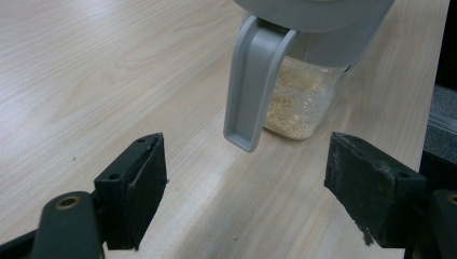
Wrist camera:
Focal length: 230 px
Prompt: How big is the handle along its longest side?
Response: 2.6 inches.

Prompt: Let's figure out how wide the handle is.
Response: 0.9 inches.

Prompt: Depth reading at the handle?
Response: 4.0 inches.

